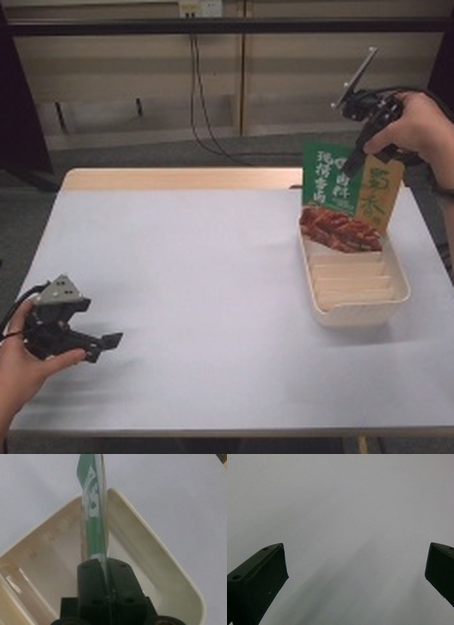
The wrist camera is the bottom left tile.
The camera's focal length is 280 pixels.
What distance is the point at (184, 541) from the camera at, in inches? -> 12.0 in
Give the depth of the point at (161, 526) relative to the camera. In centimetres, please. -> 30.4 cm
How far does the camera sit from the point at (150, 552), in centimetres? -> 26.4 cm
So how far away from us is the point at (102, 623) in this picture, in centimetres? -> 8.0 cm
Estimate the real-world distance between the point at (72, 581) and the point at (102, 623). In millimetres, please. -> 211 mm
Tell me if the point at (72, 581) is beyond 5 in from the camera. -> yes
